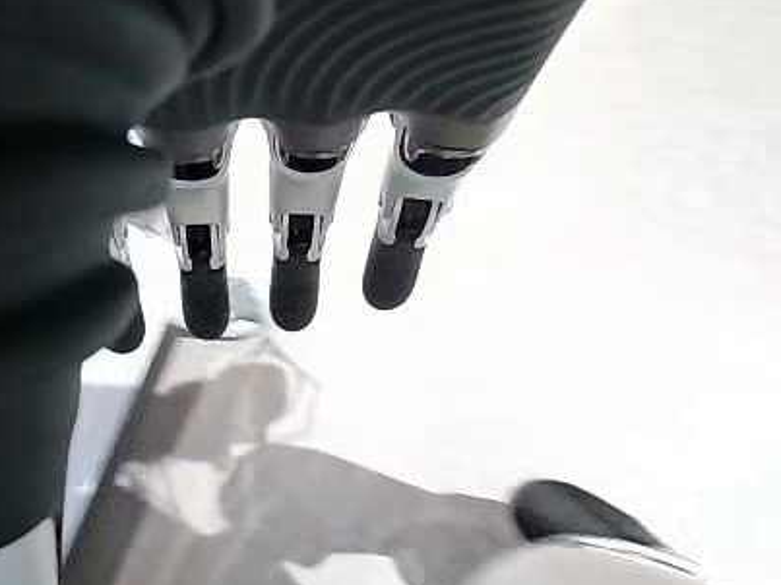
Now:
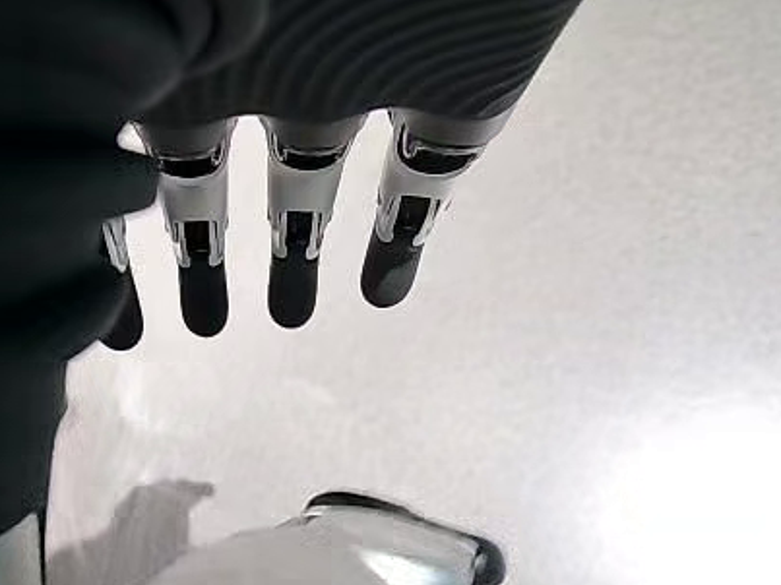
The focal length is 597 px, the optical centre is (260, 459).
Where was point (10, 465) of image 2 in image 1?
on the gripper
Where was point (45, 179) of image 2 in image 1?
on the gripper
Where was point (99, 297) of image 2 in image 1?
on the gripper
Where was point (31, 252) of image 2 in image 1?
on the gripper
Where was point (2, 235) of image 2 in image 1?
on the gripper
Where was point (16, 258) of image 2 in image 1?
on the gripper
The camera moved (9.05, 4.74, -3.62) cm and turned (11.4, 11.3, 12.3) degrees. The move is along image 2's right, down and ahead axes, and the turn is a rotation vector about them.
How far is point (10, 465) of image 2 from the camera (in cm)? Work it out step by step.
Match in image 1: it moves with the camera, so can't triangulate
Depth by eye ≈ 6.3 cm
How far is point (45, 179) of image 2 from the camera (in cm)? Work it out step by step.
Match in image 1: it moves with the camera, so can't triangulate
Depth by eye ≈ 5.2 cm
